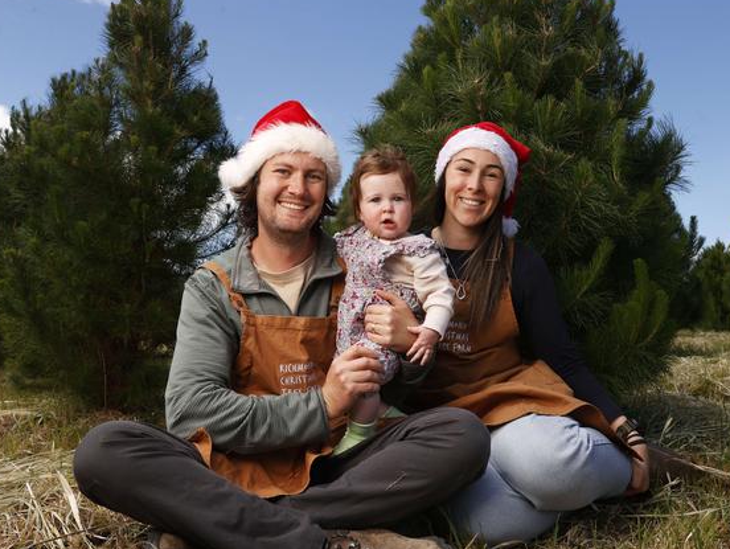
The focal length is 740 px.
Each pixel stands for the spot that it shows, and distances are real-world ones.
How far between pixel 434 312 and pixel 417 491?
0.58m

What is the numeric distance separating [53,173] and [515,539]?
153 inches

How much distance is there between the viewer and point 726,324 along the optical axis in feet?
48.6

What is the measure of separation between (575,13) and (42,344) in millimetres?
3892

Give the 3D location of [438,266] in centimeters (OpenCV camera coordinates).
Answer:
(25, -3, 256)

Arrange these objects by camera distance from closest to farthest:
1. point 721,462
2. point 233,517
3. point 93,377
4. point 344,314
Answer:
point 233,517, point 344,314, point 721,462, point 93,377

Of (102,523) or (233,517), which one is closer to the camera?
(233,517)

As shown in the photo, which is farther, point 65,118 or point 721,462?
point 65,118

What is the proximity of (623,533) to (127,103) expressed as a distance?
4.21 metres

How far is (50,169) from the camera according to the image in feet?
16.1

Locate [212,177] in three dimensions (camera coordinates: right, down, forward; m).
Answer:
(-1.02, -0.64, 4.95)

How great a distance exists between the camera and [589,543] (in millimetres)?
2541

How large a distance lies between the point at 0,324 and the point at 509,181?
414 cm

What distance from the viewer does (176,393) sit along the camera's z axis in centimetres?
245

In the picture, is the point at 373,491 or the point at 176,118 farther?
the point at 176,118

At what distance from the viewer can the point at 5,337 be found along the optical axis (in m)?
5.38

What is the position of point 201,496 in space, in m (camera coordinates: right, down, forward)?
(-0.47, 0.65, 2.15)

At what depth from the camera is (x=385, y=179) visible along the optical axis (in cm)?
258

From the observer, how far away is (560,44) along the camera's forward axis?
3737 millimetres

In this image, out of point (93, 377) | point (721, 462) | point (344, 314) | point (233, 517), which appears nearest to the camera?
point (233, 517)

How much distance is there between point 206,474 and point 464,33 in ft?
8.83

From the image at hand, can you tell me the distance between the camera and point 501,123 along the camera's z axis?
11.3 feet

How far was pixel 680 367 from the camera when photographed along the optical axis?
273 inches
